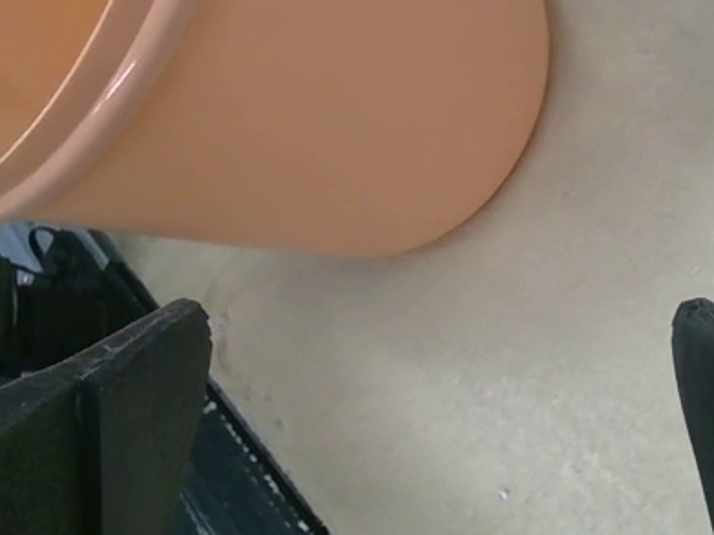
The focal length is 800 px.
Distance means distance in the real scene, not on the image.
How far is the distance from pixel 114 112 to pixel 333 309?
260 mm

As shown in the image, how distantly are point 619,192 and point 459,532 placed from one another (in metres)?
0.191

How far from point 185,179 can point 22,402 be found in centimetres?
19.3

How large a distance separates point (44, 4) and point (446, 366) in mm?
271

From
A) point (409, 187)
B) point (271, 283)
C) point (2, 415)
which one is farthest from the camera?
point (271, 283)

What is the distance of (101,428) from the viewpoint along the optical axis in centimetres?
10.7

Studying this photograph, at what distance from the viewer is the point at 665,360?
347 millimetres

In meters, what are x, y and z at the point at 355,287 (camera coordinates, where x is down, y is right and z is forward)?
(0.012, 0.000, 0.475)

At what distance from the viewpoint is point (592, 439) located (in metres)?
0.366

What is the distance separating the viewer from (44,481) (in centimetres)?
9.3

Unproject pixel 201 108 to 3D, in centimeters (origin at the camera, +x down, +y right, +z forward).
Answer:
(-5.2, -4.9, 26.2)

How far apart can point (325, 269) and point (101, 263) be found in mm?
230

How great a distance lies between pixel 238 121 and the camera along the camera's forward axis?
275mm

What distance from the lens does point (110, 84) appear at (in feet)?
0.781

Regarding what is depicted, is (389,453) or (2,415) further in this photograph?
(389,453)

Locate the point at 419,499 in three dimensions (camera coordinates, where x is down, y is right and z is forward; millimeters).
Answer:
(123, 34, 428)

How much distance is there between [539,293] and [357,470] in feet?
0.496

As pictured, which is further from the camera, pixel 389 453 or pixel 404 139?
pixel 389 453

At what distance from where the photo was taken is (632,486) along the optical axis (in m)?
0.351

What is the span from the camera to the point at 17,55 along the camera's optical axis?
390 mm

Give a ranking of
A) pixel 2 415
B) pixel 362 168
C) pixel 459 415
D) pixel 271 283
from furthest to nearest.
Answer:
pixel 271 283, pixel 459 415, pixel 362 168, pixel 2 415

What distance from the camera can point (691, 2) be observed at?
35.4 cm

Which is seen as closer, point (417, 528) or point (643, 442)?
point (643, 442)
